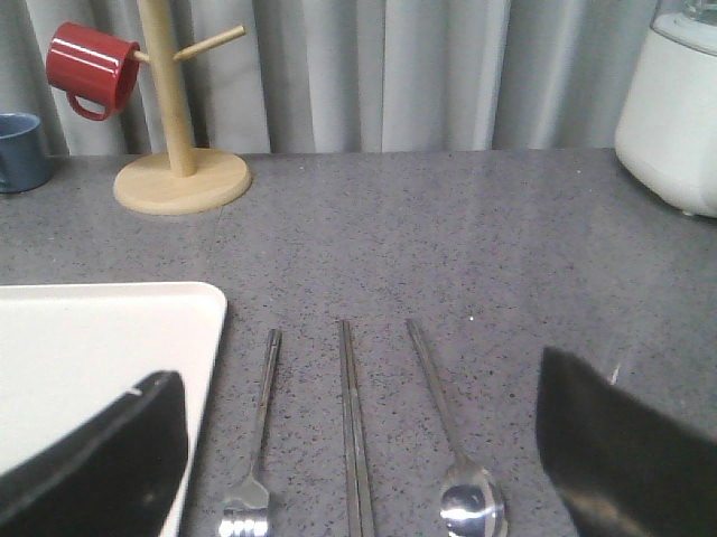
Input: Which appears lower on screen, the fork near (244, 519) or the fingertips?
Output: The fork near (244, 519)
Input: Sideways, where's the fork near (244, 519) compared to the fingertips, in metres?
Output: 0.064 m left
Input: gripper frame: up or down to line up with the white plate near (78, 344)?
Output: Down
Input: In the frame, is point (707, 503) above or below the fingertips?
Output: Below
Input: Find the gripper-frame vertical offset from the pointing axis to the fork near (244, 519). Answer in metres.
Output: 0.170 m down
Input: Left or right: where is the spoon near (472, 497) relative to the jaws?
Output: Right
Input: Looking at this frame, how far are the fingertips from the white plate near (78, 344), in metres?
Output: 0.364 m
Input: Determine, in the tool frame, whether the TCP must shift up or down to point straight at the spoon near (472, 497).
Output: Down
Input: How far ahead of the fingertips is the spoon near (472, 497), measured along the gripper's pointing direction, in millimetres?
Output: 150 mm
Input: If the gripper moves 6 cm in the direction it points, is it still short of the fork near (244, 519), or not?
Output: Yep
